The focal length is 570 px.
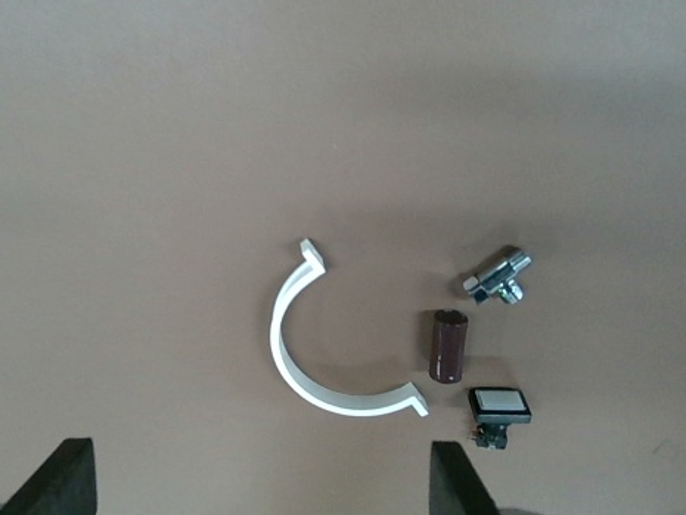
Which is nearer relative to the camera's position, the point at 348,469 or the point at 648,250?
the point at 648,250

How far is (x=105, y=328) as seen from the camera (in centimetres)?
51.6

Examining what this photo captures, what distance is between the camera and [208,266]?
0.499 m

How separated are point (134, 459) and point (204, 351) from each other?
0.495ft

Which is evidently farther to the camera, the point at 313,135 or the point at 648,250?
the point at 648,250

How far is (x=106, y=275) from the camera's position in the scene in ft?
1.632

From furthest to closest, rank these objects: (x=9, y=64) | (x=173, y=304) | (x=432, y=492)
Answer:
(x=173, y=304)
(x=9, y=64)
(x=432, y=492)

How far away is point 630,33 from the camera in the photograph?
447 millimetres

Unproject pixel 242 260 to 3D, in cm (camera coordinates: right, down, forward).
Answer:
(-8.9, 0.3, 49.8)

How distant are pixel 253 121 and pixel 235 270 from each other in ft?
0.430

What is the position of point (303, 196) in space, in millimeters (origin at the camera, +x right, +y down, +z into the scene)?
(-34, -51, 480)

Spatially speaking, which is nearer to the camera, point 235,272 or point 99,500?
point 235,272

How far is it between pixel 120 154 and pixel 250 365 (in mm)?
224

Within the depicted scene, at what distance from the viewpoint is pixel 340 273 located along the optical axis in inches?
19.96

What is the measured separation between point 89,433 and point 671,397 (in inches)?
22.48

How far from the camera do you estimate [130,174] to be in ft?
1.529

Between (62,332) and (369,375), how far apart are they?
11.48 inches

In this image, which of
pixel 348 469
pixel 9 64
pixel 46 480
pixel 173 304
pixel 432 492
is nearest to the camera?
pixel 46 480

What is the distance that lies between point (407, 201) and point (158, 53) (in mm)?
233

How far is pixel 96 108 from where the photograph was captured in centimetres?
44.5

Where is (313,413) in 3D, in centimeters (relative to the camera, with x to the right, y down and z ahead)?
(-3.0, 15.3, 55.9)

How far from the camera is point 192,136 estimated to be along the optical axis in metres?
0.458

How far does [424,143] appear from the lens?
1.539 feet
